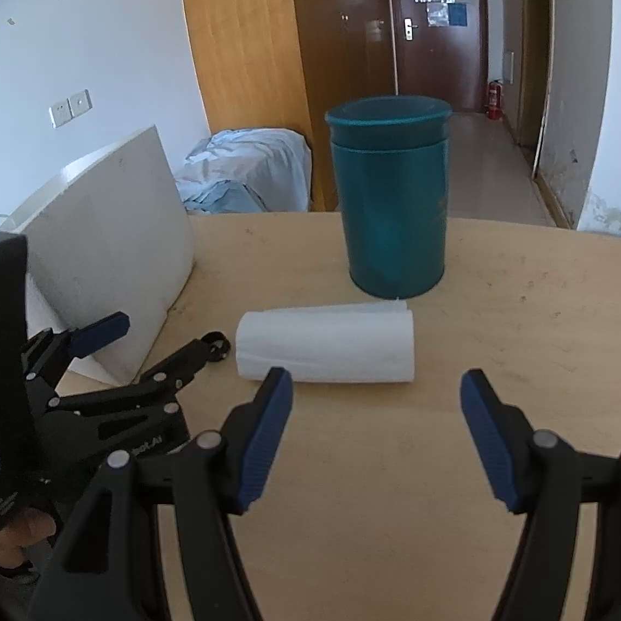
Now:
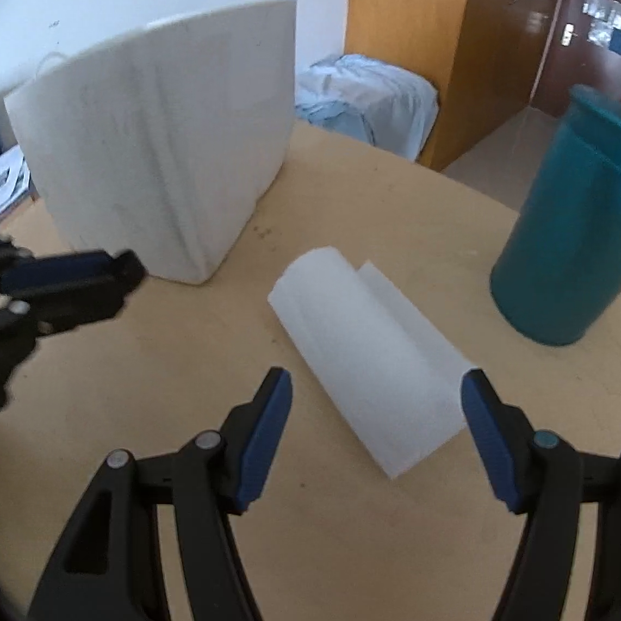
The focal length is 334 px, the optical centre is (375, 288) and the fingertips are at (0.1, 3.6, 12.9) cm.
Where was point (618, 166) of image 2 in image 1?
[378, 150]
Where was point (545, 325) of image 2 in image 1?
[402, 285]
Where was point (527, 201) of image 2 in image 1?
[342, 208]
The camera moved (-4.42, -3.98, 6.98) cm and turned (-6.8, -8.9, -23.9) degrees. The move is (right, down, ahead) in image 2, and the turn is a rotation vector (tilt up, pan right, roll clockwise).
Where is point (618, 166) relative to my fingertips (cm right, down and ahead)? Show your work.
Match in image 1: (378, 150)
Lens distortion: too large to triangulate
Depth ≈ 11.2 cm
Right of the camera ≈ 10.8 cm
Down from the camera ≈ -5.4 cm
From the fingertips = (right, down, depth) − fingertips = (10.8, -5.4, 11.2) − (0.1, 3.6, 12.9) = (10.7, -9.0, -1.7) cm
Between the fingers? no
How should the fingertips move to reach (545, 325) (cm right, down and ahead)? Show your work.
Match in image 1: (402, 285)
Lens distortion: too large to triangulate
Depth ≈ 18.9 cm
Right of the camera ≈ 10.6 cm
Down from the camera ≈ 2.3 cm
From the fingertips = (right, down, depth) − fingertips = (10.6, 2.3, 18.9) − (0.1, 3.6, 12.9) = (10.5, -1.3, 6.0) cm
Between the fingers? no
